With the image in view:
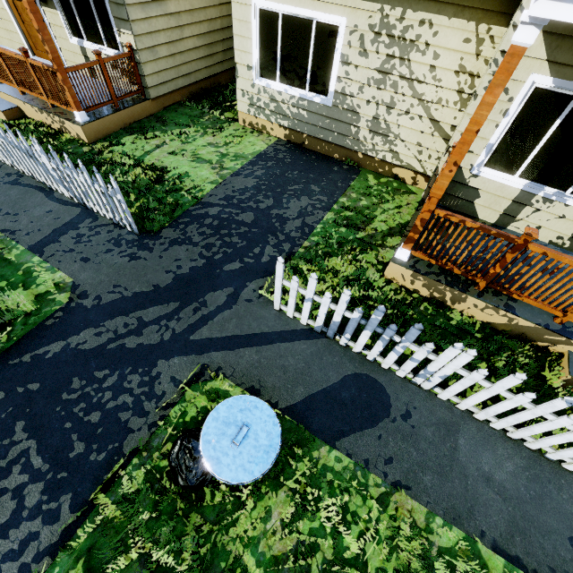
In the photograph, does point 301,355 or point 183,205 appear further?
point 183,205

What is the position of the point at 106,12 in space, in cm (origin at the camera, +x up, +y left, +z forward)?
(611, 402, 638)

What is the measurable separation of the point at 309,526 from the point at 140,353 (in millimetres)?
2768

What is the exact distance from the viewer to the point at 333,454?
3.20 metres

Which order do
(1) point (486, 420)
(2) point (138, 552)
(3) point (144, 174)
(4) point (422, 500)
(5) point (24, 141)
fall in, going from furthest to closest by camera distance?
(3) point (144, 174) > (5) point (24, 141) > (1) point (486, 420) > (4) point (422, 500) > (2) point (138, 552)

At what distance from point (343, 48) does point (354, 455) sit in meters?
6.65

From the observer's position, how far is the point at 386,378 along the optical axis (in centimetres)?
376

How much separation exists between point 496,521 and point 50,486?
4554 mm

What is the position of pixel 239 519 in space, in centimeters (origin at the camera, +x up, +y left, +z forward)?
(-230, 46, 282)

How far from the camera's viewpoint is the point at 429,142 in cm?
562

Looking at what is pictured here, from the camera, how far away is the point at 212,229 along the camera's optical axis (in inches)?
204

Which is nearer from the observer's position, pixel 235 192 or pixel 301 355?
pixel 301 355

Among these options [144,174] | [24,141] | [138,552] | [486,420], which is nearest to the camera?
[138,552]

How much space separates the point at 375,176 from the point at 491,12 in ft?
9.54

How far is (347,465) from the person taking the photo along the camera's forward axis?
3117 mm

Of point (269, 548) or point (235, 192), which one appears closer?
point (269, 548)

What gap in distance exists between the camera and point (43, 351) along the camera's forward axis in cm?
369

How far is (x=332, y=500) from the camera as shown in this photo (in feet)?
9.48

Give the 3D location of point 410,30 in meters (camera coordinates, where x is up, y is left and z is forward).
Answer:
(4.19, -2.03, 4.70)

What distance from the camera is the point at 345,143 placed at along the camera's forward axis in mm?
6477

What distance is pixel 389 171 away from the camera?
642 centimetres

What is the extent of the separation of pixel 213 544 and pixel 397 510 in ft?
6.06

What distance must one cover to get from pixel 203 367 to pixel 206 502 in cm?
141
